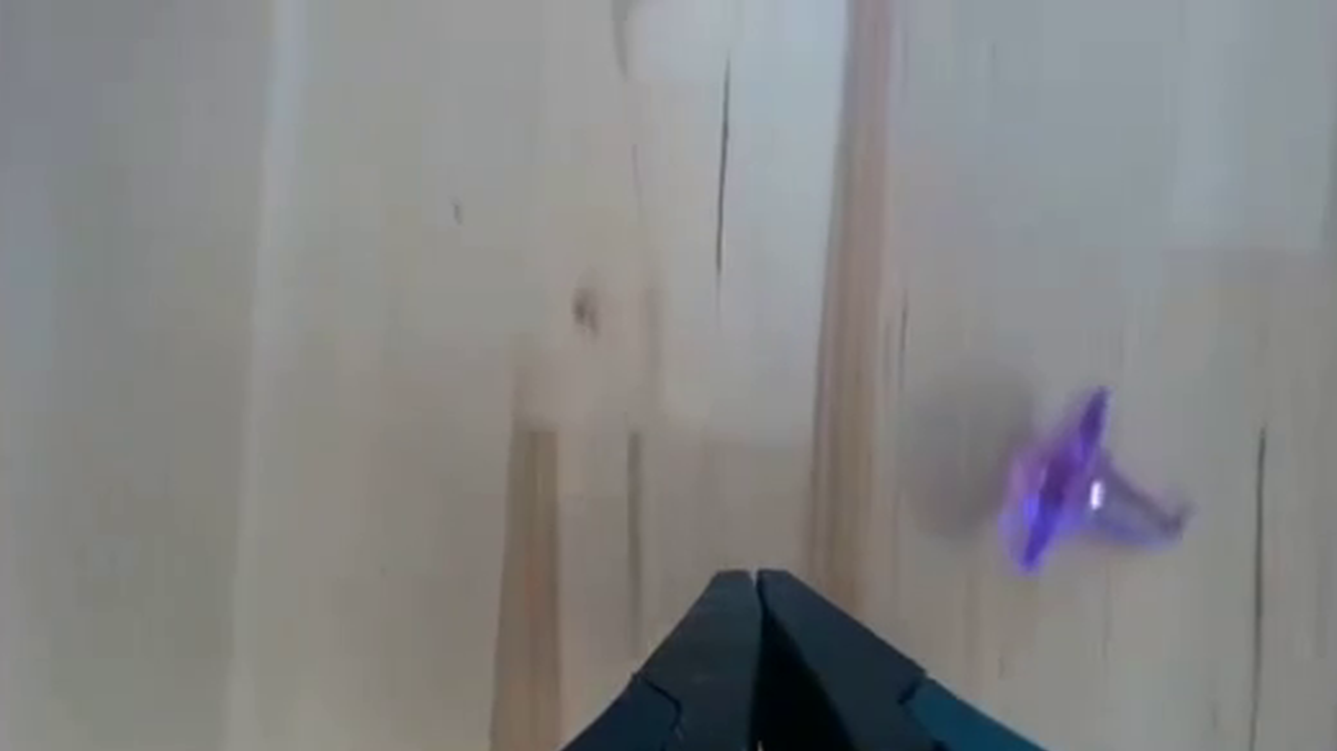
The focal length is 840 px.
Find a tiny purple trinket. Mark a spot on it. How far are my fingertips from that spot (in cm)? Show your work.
Where the fingertips would meet: pixel (766, 605), depth ≈ 10.9 cm
Tiny purple trinket: pixel (1070, 497), depth ≈ 11.2 cm
Ahead = object depth − fingertip depth = 11.2 − 10.9 = 0.3 cm
Right of the fingertips ≈ 4.1 cm
Down from the fingertips ≈ -1.4 cm
Total distance = √(ahead² + right² + down²) = √(0.3² + 4.1² + (-1.4)²) = 4.3 cm
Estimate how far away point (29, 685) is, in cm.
13.7
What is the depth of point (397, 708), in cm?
12.7
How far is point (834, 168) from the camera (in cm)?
11.6
